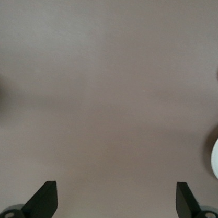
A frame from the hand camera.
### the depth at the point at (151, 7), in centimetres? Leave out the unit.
44.0

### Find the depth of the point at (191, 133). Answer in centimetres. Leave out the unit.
49.5

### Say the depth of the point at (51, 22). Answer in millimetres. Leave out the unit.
473

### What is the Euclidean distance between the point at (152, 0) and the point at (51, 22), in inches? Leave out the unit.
8.9

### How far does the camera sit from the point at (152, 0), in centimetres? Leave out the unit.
43.7

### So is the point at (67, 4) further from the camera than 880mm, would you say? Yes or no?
no

